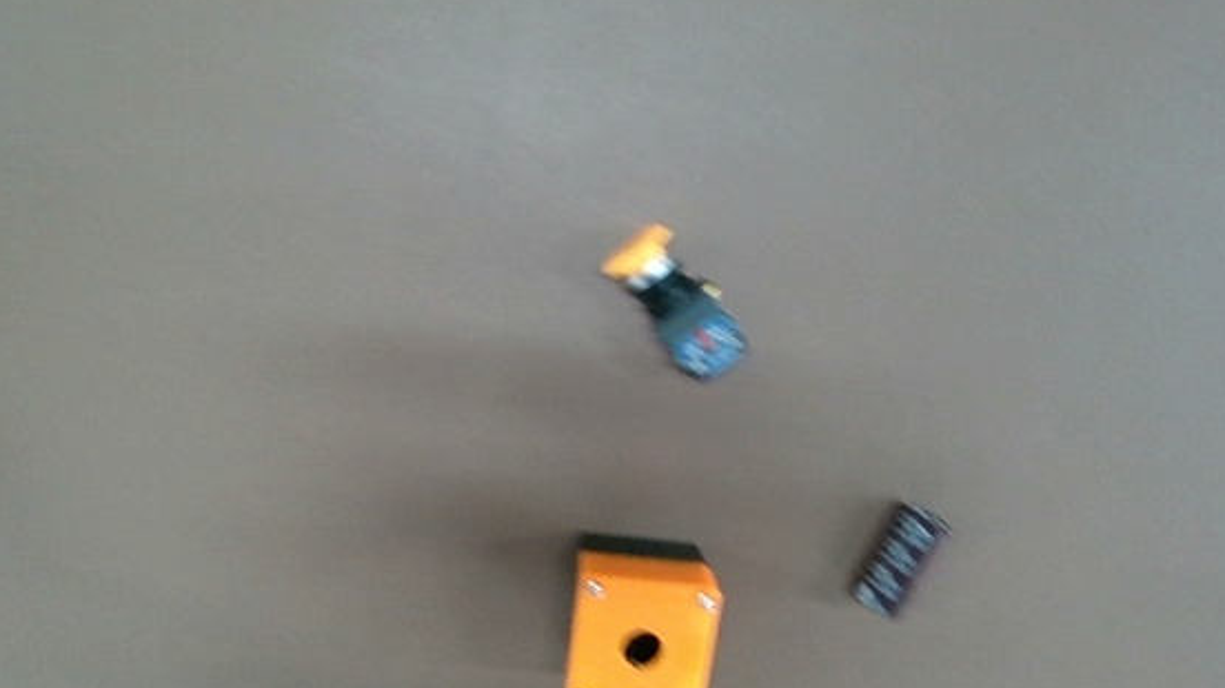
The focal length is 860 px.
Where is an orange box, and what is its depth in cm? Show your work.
Location: (646, 629)
Edge pixels: (571, 622), (717, 637)
Size in pixels = sqrt((717 - 571)^2 + (637 - 622)^2) = 147 px
True size ≈ 7.7 cm
Depth = focal length * true size / size in pixels = 860 * 7.7 / 147 = 45.0 cm
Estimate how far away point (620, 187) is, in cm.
45.3
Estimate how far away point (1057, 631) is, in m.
0.51
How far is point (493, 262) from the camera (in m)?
0.47
